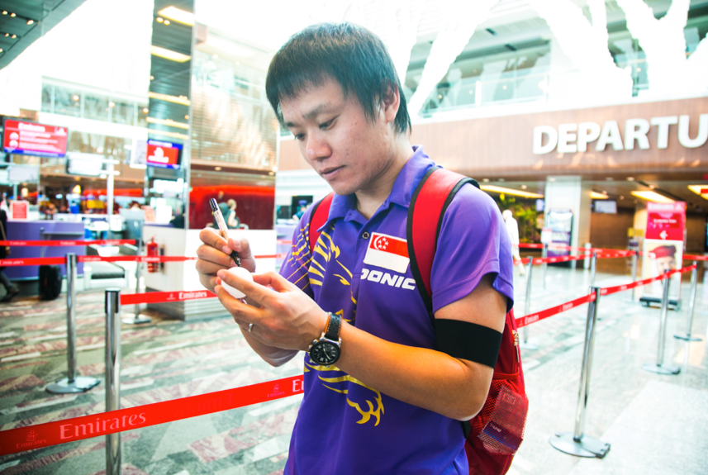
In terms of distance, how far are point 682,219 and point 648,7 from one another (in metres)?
8.20

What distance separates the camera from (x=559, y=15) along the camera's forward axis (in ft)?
44.2

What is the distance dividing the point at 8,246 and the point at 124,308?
2.34m

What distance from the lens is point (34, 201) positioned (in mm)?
15555

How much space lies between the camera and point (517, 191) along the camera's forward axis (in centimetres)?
1830

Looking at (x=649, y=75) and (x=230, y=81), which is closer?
(x=230, y=81)

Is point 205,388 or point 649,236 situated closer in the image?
point 205,388

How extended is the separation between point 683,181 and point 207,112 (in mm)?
13700

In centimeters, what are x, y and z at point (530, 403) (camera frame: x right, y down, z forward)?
(144, 135, 333)

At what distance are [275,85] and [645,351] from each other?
5.56 m

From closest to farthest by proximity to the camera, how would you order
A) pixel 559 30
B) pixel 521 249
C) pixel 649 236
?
pixel 649 236
pixel 559 30
pixel 521 249

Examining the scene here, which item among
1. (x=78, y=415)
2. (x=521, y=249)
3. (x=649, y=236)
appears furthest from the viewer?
(x=521, y=249)

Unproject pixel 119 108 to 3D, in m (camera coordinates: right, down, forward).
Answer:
(-10.91, -5.99, 19.00)

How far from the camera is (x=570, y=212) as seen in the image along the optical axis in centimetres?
1377

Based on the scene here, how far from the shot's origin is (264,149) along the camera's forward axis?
6.39 metres

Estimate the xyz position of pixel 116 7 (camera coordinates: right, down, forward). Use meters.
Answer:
(-7.83, -7.55, 13.45)

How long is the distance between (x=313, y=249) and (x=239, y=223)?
547 centimetres

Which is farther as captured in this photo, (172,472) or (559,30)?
(559,30)

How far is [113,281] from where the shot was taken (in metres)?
8.20

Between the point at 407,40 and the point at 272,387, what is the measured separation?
1777 centimetres

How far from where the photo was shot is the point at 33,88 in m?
10.1

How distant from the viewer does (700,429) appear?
3.02 m

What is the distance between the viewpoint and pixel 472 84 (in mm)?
13859
